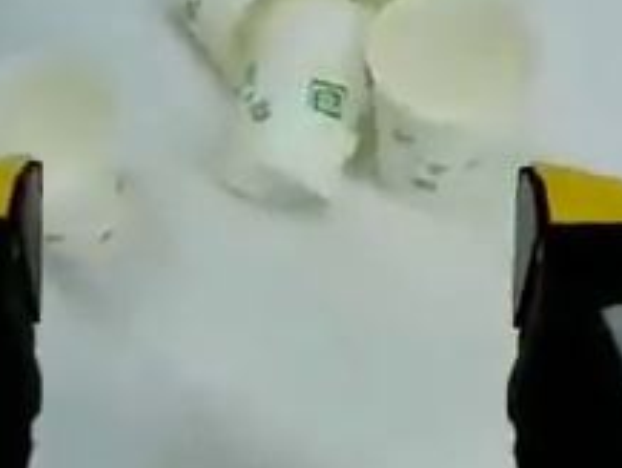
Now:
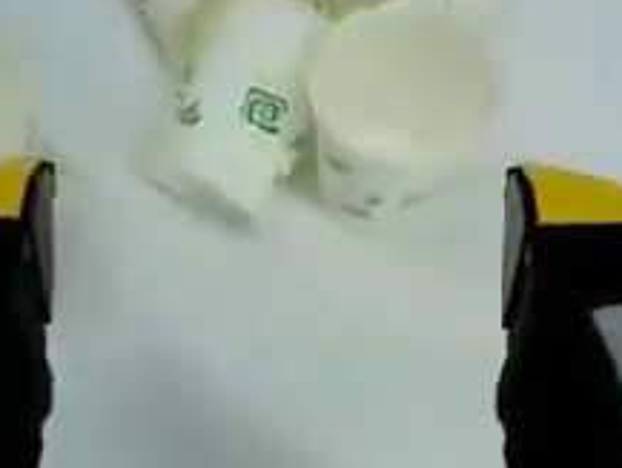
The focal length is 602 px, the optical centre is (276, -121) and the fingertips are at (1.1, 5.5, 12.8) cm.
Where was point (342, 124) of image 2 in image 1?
[407, 98]
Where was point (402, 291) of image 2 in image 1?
[471, 252]
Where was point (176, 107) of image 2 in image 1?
[246, 106]
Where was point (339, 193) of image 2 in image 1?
[403, 167]
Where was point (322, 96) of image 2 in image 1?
[383, 75]
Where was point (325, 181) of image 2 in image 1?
[386, 159]
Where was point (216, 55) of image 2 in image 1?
[274, 57]
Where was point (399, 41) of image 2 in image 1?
[442, 17]
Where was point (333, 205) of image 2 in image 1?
[395, 181]
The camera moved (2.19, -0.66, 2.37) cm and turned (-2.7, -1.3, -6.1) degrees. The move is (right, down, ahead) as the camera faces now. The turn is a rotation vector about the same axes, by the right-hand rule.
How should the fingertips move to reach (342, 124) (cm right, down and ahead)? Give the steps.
In image 1: (407, 98)
Lens distortion: significant, but it mostly cancels in the depth
With the camera's turn undone = (407, 98) rotated by (2.7, 1.3, 6.1) degrees = (397, 81)
Disparity in x = 397 - 342 = 55 px
Pixels from centre = 397 - 276 = 121 px
Depth = (focal length * move right - pixels from centre * move ahead) / disparity = (602 * 2.19 - 121 * 2.37) / 55 = (1318.38 - 286.77) / 55 = 1031.61 / 55 = 18.8 cm
Right of the camera: about 2.2 cm
Down from the camera: about 8.1 cm
From the fingertips = (right, down, depth) - fingertips = (2.2, 8.1, 18.8) - (1.1, 5.5, 12.8) = (1.1, 2.6, 6.0) cm
Is that point where the fingertips would close? no
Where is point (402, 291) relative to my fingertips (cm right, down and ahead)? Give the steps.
In image 1: (471, 252)
Lens distortion: too large to triangulate
Estimated depth: about 20.4 cm
Right of the camera: about 5.3 cm
Down from the camera: about 17.1 cm
From the fingertips = (right, down, depth) - fingertips = (5.3, 17.1, 20.4) - (1.1, 5.5, 12.8) = (4.2, 11.6, 7.6) cm
Is that point where the fingertips would close? no
